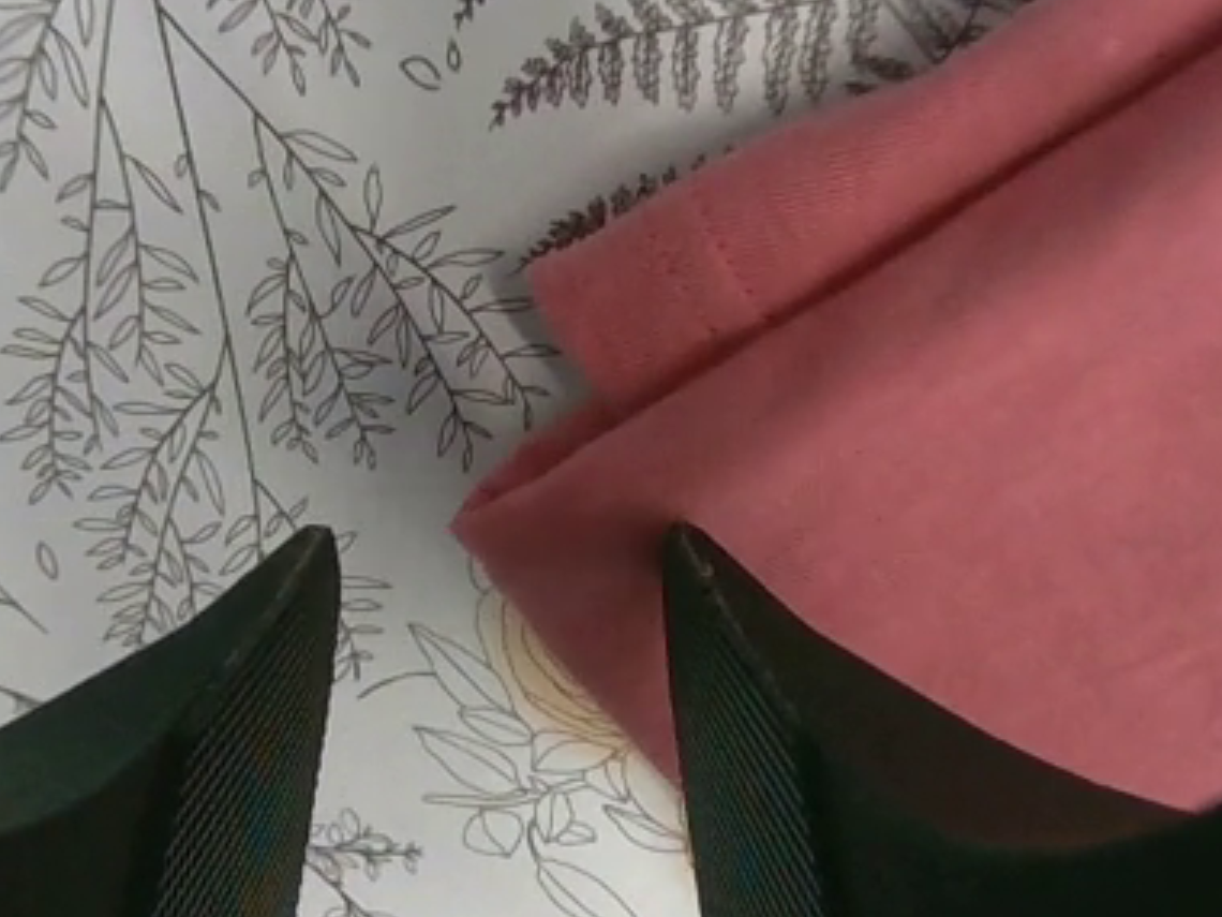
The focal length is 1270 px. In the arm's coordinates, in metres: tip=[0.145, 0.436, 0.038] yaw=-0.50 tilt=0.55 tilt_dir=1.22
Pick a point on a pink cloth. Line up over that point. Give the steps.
Pink cloth: pixel (1091, 365)
Spot straight below the gripper: (502, 533)
Error right in the image: about 0.064 m
Error up in the image: about 0.027 m
Image right, in the arm's axes = (cos(yaw), sin(yaw)) = (cos(-0.50), sin(-0.50)) = (0.878, -0.479)
Image up, in the arm's axes = (-sin(yaw), cos(yaw)) = (0.479, 0.878)
Move = error right * image right + error up * image up = 0.064 * (0.878, -0.479) + 0.027 * (0.479, 0.878) = (0.069, -0.007) m
Target = tip + move = (0.145, 0.436) + (0.069, -0.007) = (0.214, 0.429) m
Distance to move = sqrt(0.069^2 + (-0.007)^2) = 0.069 m
Lined up already (within 0.02 m)? 0.069 >= 0.02, so no
